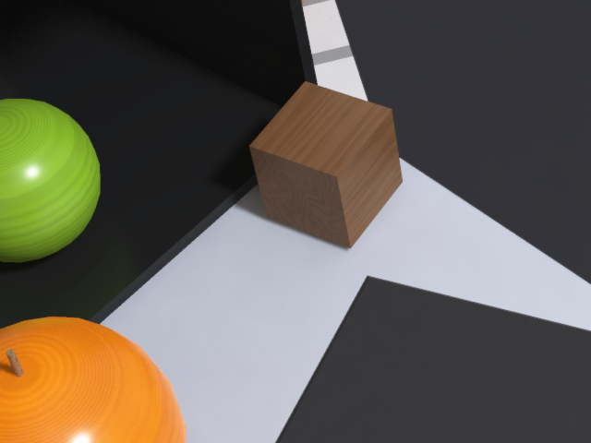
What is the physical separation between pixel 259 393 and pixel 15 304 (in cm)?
10.2

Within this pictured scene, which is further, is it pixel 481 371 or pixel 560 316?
pixel 560 316

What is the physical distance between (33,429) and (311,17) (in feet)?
0.916

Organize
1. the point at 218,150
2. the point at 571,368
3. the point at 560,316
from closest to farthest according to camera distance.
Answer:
the point at 571,368, the point at 560,316, the point at 218,150

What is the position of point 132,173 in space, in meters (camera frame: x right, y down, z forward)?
(-0.064, -0.019, 0.649)

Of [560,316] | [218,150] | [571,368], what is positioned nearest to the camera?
[571,368]

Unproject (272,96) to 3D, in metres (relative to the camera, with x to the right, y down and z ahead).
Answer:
(-0.009, -0.050, 0.662)

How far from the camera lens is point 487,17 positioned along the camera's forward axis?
1.700 m

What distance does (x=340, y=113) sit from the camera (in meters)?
0.607

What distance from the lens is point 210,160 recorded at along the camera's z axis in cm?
64.7

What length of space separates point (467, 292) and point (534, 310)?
0.025 m

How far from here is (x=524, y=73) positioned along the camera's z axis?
163.3cm

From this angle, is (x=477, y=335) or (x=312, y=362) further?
(x=312, y=362)

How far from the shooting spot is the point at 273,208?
62.2 cm

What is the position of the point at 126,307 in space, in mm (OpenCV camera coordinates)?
(-62, 32, 612)

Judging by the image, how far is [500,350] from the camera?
0.250 meters

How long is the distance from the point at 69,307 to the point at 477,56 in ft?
3.628

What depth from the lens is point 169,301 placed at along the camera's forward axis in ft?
2.003

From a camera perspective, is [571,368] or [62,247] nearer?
[571,368]

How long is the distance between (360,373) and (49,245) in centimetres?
36.4

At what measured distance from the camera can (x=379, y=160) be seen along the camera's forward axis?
23.97 inches

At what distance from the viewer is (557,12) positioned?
1.688m

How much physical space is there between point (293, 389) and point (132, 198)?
11.2 cm
